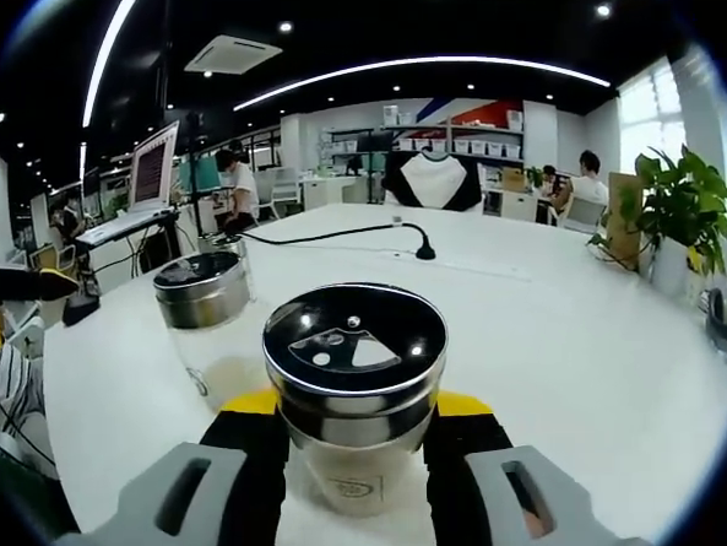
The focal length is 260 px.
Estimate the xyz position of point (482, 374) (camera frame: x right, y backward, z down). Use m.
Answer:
(0.105, -0.197, 0.089)

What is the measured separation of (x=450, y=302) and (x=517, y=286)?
0.440ft

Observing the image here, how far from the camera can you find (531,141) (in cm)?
349.8

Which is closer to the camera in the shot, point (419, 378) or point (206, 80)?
point (419, 378)

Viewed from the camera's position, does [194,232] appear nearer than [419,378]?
No

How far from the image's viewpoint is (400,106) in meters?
4.63

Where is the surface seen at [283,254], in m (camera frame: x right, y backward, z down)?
(-0.160, -0.503, -0.037)

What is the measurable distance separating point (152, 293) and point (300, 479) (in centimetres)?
40.9

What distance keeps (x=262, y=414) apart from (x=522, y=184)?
9.785 feet

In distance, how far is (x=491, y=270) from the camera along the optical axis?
0.41 m

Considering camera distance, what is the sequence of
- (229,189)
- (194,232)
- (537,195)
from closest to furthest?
1. (194,232)
2. (229,189)
3. (537,195)

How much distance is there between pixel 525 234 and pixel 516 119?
4.51m

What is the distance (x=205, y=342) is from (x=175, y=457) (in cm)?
6.9

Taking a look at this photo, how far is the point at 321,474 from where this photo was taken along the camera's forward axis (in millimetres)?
77

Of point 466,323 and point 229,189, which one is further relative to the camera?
point 229,189

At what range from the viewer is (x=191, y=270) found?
111 millimetres

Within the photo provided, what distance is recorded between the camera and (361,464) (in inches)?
2.60

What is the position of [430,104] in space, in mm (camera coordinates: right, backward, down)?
(1403, -4373, -3450)

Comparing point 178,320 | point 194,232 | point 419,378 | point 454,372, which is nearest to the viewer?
point 419,378

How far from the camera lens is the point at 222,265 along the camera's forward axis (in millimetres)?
117

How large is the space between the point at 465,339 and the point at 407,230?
448 millimetres

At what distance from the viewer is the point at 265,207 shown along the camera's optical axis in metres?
2.35

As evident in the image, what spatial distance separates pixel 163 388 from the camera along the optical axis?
0.17 metres
